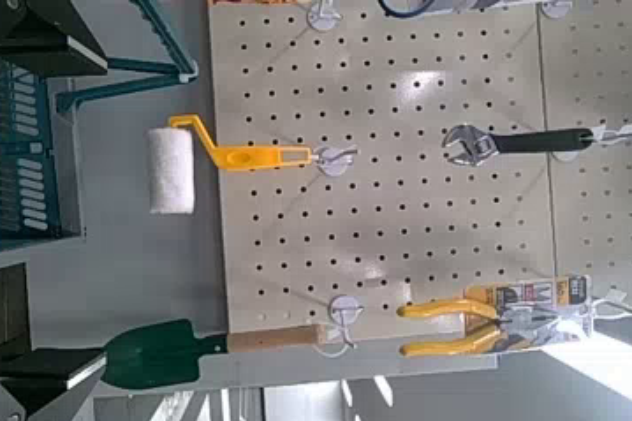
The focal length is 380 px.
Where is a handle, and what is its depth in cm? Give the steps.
Pixel: (569, 140)
Endpoints: (497, 144), (592, 138)
Size in the image = √((592 - 497)² + (144 - 138)²) = 95 px
Physical size ≈ 9.1 cm
Distance from the camera = focal length · physical size / size in the image = 380 · 9.1 / 95 = 36.4 cm
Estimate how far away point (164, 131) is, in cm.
35.2
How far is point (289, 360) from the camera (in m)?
0.479
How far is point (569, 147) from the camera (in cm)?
35.7
